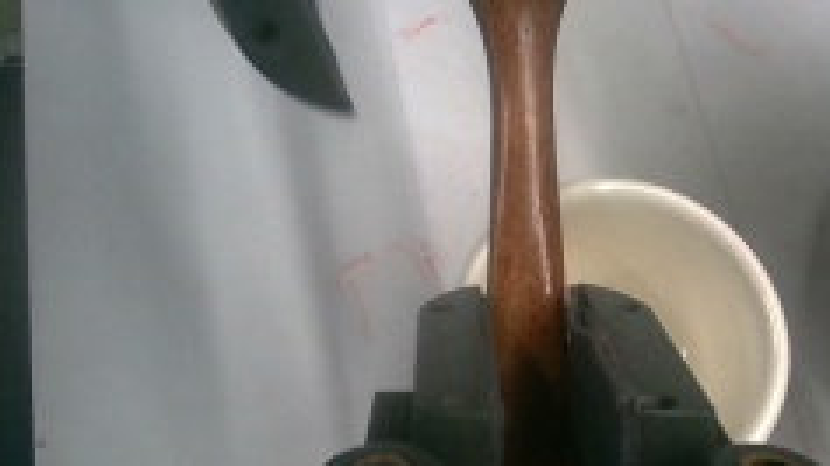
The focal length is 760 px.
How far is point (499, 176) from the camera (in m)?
0.098
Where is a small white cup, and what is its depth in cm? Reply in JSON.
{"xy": [649, 247], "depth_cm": 16.2}
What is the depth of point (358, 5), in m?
0.237
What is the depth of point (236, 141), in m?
0.220
